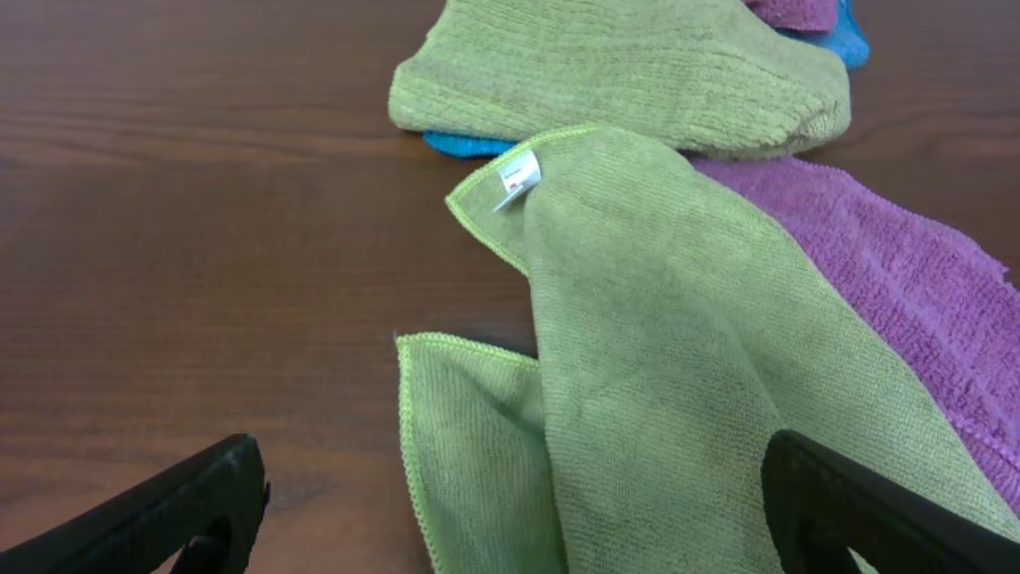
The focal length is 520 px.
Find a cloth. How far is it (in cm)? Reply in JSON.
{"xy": [674, 69], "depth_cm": 25.6}
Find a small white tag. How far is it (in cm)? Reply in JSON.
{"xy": [518, 174], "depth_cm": 25.4}
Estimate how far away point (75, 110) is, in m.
0.316
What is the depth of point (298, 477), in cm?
19.5
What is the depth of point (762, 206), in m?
0.244
